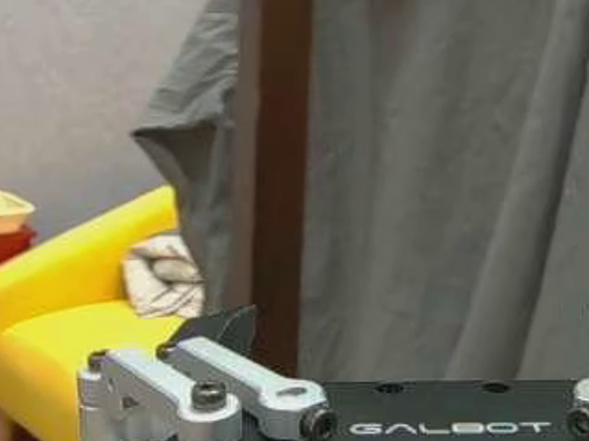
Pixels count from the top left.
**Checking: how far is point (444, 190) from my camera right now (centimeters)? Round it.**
40 centimeters.

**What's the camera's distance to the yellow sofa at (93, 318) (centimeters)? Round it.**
Estimated at 184 centimeters.

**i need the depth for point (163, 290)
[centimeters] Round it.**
Somewhere near 180 centimeters.

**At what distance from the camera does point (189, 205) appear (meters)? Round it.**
Approximately 0.66 meters.

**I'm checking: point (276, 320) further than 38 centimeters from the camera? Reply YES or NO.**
YES

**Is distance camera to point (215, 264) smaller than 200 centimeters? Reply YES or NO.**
YES

